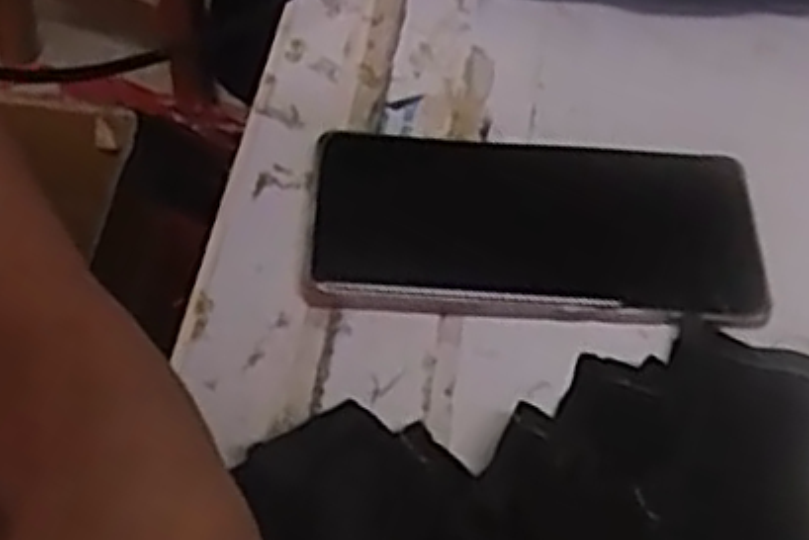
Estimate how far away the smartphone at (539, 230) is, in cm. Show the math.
Edges: (311, 218), (761, 248)
True size parallel to the image plane ≈ 16.4 cm
Size in the image = √((761 − 311)² + (248 − 218)²) = 451 px
Focal length ≈ 1230 px
Depth = focal length × true size ÷ size in the image = 1230 × 16.4 ÷ 451 = 44.7 cm
